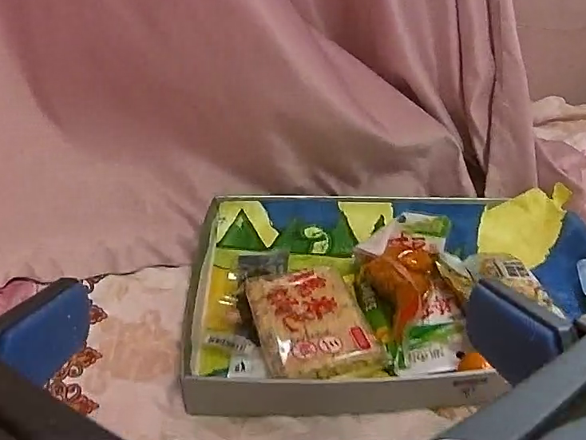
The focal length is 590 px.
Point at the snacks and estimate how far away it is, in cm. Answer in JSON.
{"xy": [339, 318], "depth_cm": 39.7}
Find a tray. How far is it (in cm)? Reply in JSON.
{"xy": [323, 398], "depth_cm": 34.4}
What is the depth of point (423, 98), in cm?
59.9
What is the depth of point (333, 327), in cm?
38.9
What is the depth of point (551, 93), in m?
0.80
